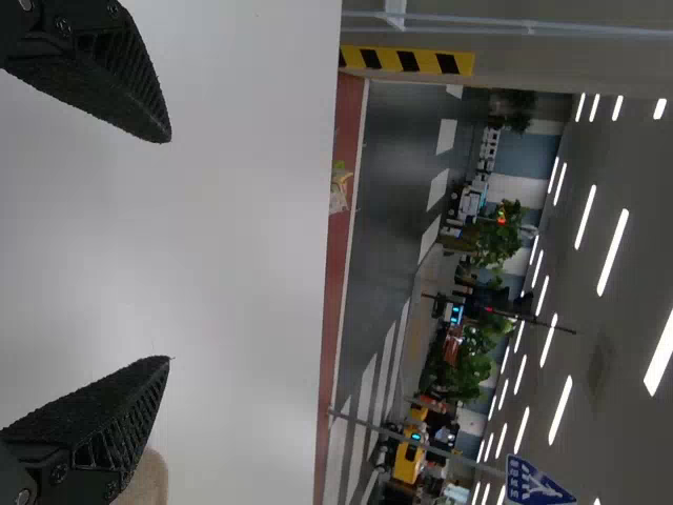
Q: The red floor strip at (340, 254) vs the surface at (347, 377), which is nearer the lens?
[A] the red floor strip at (340, 254)
[B] the surface at (347, 377)
A: [A]
Q: The surface at (431, 309) vs the surface at (661, 291), which is nearer the lens?
[A] the surface at (431, 309)
[B] the surface at (661, 291)
A: [B]
Q: The surface at (452, 472) vs the surface at (608, 241), which is nearer the lens?
[A] the surface at (452, 472)
[B] the surface at (608, 241)
A: [B]
